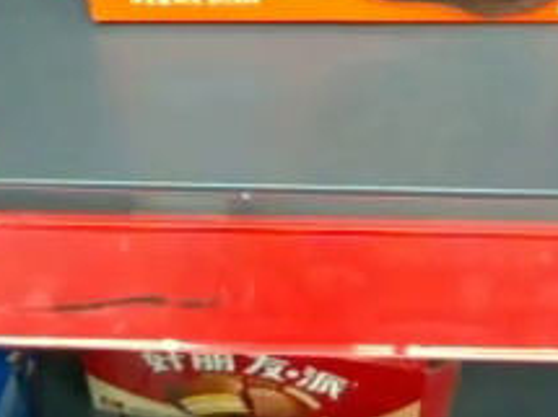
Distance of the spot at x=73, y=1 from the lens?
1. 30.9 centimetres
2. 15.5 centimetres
1.
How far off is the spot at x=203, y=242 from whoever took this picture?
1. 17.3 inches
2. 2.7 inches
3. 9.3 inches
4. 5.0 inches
3.
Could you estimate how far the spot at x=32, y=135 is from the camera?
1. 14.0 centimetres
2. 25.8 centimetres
2.
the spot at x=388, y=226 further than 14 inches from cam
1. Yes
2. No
2.
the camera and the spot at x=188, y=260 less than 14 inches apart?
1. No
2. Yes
2.
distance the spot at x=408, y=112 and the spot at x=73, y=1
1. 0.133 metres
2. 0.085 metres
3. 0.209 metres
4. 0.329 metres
1.
